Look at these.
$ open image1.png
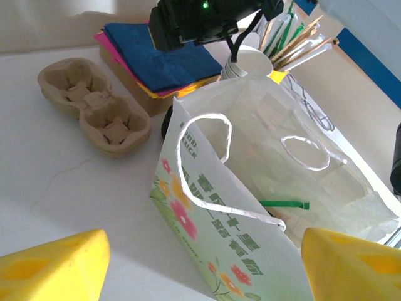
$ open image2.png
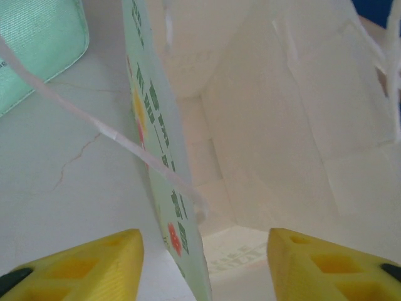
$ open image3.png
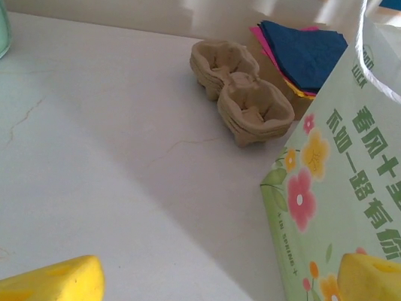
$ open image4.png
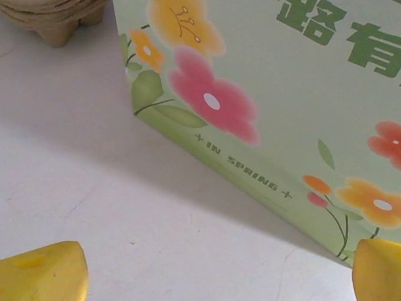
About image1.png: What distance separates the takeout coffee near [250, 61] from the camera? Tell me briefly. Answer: Roughly 0.468 m.
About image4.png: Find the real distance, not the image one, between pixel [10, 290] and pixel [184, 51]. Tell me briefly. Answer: ~0.150 m
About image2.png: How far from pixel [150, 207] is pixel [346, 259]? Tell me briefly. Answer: roughly 0.300 m
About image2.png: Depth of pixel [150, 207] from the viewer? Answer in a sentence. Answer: The camera is 0.343 m from pixel [150, 207].
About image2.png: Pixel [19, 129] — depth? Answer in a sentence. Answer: I'd say 0.318 m.
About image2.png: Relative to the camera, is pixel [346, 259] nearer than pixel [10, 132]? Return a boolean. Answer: true
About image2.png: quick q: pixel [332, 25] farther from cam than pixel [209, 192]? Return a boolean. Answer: false
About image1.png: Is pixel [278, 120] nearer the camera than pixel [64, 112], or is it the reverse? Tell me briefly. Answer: Pixel [278, 120], by the look of it.
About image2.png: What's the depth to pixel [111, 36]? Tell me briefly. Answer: Depth: 0.376 m.
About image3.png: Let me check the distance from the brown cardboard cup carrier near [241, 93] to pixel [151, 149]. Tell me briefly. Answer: Approximately 0.166 m.
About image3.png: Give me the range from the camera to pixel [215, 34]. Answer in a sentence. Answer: I'd say 0.676 m.
